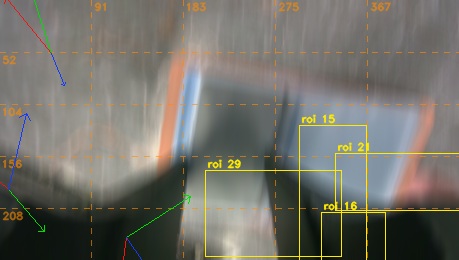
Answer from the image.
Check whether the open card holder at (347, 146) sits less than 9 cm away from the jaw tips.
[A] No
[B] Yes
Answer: [B] Yes
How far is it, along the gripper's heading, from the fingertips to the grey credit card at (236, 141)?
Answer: 0.7 cm.
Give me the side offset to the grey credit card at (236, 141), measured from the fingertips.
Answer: 0.6 cm right.
